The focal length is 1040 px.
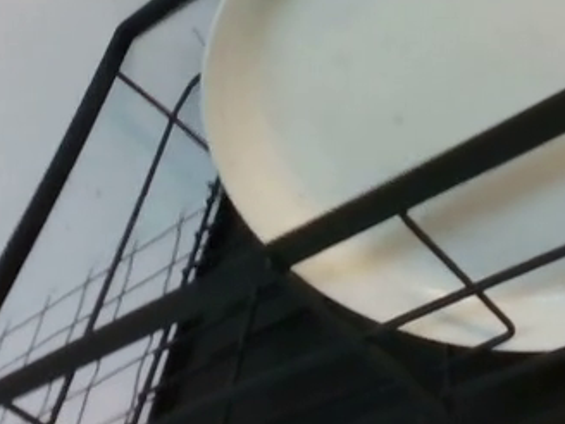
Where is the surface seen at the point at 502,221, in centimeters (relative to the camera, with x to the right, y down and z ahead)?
(7.6, 0.3, 36.0)

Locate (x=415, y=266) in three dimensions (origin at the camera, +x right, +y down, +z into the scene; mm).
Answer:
(50, 21, 393)

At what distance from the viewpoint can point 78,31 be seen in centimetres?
66.0

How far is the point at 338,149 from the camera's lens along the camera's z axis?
36.7cm

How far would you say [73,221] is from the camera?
0.77 m

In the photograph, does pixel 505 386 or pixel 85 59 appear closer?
pixel 505 386

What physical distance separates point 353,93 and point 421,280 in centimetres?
8.3

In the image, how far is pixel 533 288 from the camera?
382 mm

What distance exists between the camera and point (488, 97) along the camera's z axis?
1.087ft

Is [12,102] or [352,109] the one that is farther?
[12,102]

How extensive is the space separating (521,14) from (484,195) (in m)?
0.07

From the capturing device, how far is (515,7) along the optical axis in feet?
1.03

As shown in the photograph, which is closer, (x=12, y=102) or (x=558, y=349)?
(x=558, y=349)

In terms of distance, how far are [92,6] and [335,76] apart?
33.3 centimetres

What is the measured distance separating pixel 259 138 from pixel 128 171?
0.38m

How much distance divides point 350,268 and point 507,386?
77mm

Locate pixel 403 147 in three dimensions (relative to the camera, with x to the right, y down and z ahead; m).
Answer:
(0.041, -0.022, 0.353)

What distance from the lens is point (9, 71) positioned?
68.2 centimetres

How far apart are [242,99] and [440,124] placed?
0.07m

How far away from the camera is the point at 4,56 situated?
0.67 m

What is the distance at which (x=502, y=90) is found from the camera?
1.076 feet
